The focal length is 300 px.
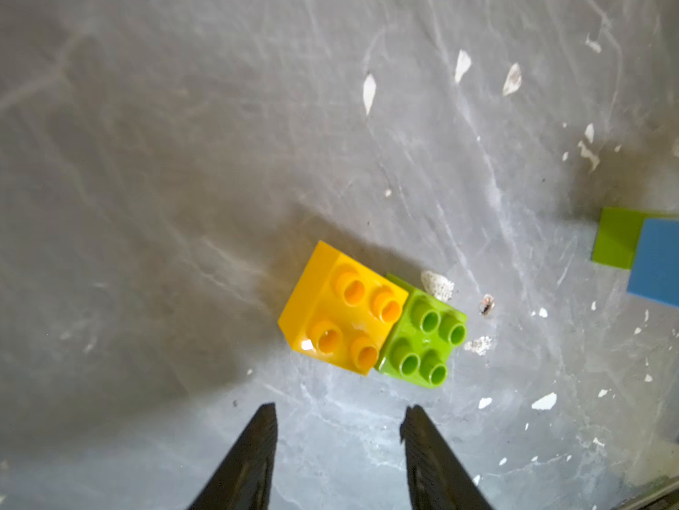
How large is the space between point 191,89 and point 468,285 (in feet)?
0.44

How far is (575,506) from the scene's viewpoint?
26.8cm

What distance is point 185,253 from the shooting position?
0.298 feet

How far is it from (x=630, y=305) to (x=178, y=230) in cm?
29.8

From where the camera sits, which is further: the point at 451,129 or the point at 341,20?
the point at 451,129

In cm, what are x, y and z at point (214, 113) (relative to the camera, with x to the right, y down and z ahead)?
(-3.6, -3.8, 8.6)

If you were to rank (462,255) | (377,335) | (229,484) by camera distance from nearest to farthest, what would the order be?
(229,484)
(377,335)
(462,255)

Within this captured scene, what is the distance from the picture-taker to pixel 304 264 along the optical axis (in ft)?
0.35

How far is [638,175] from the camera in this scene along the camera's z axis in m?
0.19

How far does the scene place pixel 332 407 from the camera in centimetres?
12.8

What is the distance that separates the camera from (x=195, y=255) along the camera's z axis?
9.2cm

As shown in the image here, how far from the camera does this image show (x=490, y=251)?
5.83 inches

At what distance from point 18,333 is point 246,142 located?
77 millimetres

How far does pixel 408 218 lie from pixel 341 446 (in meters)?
0.10

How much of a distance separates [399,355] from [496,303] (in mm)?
80

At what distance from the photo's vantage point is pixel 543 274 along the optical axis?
17.1 cm

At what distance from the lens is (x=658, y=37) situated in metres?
0.17

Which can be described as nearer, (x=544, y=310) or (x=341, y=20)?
(x=341, y=20)

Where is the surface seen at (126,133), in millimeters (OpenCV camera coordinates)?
(-56, -30, 78)

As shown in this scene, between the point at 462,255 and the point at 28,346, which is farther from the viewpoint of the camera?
the point at 462,255

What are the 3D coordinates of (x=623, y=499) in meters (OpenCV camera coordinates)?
(0.296, 0.240, 0.322)

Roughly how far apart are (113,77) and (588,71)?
199mm

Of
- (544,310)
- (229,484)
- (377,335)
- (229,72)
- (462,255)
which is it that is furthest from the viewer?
(544,310)
